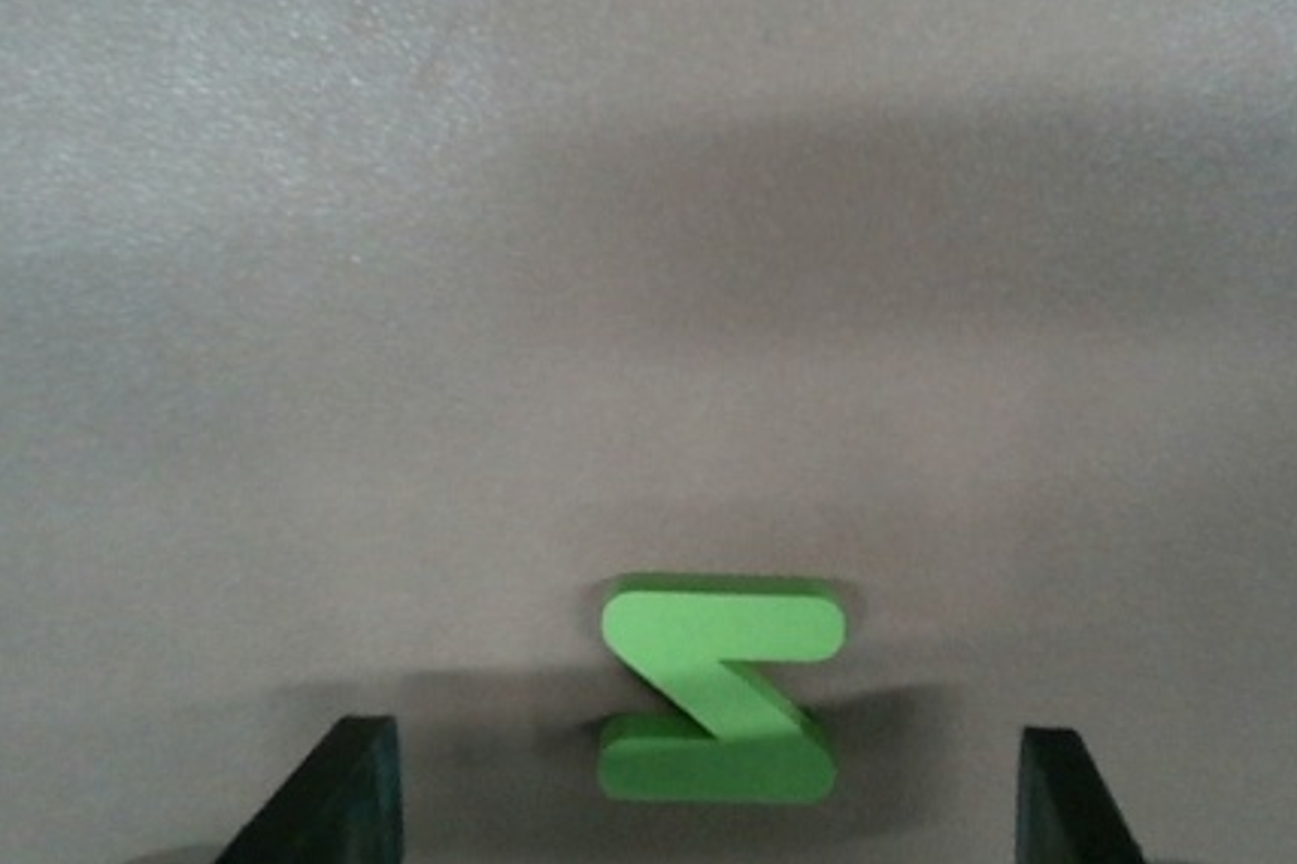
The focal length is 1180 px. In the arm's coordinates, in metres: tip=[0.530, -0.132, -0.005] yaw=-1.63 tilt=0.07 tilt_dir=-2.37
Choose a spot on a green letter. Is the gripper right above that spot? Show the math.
Green letter: pixel (689, 632)
Going straight down, the gripper lands at: (708, 793)
Error right in the image ≈ -0.002 m
Error up in the image ≈ 0.026 m
Image right, in the arm's axes = (cos(yaw), sin(yaw)) = (cos(-1.63), sin(-1.63)) = (-0.059, -0.998)
Image up, in the arm's axes = (-sin(yaw), cos(yaw)) = (0.998, -0.059)
Move = error right × image right + error up × image up = -0.002 × (-0.059, -0.998) + 0.026 × (0.998, -0.059) = (0.026, 0.000) m
New position = tip + move = (0.530, -0.132) + (0.026, 0.000) = (0.556, -0.132) m
Length of the move = √(0.026² + 0.000²) = 0.026 m
Lined up (within 0.02 m)? 0.026 ≥ 0.02, so no
